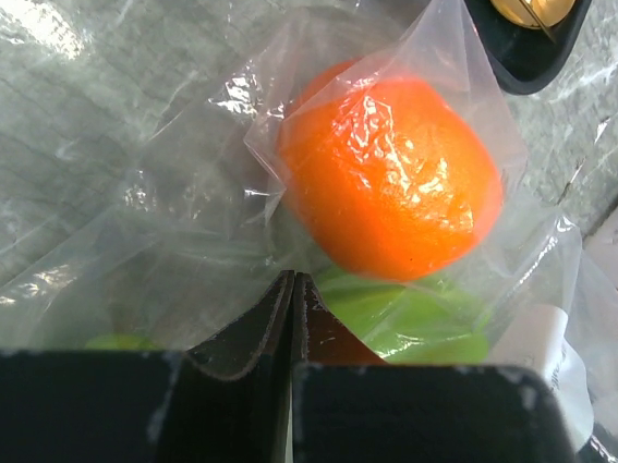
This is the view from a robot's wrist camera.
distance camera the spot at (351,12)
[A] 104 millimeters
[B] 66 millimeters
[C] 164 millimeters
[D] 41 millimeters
[C] 164 millimeters
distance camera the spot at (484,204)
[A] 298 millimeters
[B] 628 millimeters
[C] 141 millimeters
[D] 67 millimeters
[C] 141 millimeters
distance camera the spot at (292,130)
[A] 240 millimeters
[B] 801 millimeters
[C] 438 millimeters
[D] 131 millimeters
[D] 131 millimeters
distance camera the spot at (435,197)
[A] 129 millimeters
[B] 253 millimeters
[A] 129 millimeters
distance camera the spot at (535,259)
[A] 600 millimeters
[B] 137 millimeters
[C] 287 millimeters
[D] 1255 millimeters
[C] 287 millimeters
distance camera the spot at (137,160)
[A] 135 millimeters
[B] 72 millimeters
[A] 135 millimeters
